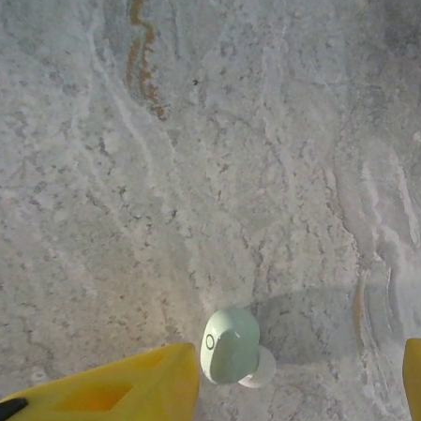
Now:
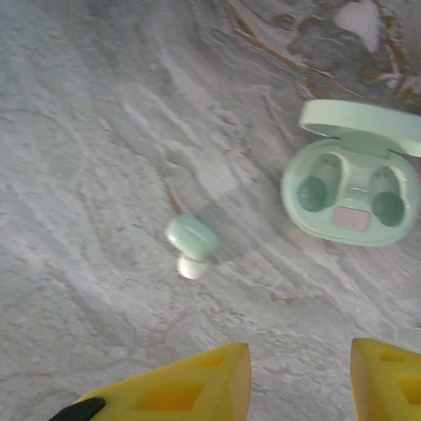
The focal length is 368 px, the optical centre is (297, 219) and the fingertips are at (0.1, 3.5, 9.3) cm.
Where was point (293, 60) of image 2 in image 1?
out of view
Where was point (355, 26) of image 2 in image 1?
out of view
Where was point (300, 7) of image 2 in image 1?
out of view
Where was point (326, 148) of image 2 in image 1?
out of view
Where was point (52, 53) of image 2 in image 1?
[316, 66]
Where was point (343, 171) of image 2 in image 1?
out of view
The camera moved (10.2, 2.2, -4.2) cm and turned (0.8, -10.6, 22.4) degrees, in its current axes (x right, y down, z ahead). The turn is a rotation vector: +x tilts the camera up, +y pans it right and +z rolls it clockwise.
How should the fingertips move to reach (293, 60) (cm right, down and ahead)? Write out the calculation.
Same point in image 1: out of view, so can't triangulate
Depth ≈ 15.5 cm
Right of the camera = (x − centre x) × depth ÷ focal length = (293 − 297) × 15.5 ÷ 368 = -0.2 cm
Down from the camera = (y − centre y) × depth ÷ focal length = (60 − 219) × 15.5 ÷ 368 = -6.7 cm
From the fingertips = (right, down, depth) − fingertips = (-0.2, -6.7, 15.5) − (0.1, 3.5, 9.3) = (-0.3, -10.2, 6.2) cm
Would the fingertips close on that exact spot? no
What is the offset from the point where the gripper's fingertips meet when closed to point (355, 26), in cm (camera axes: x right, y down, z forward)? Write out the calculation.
Same point in image 1: out of view, so can't triangulate
Depth ≈ 15.7 cm
Right of the camera = (x − centre x) × depth ÷ focal length = (355 − 297) × 15.7 ÷ 368 = 2.5 cm
Down from the camera = (y − centre y) × depth ÷ focal length = (26 − 219) × 15.7 ÷ 368 = -8.2 cm
From the fingertips = (right, down, depth) − fingertips = (2.5, -8.2, 15.7) − (0.1, 3.5, 9.3) = (2.4, -11.7, 6.4) cm
Would the fingertips close on that exact spot? no
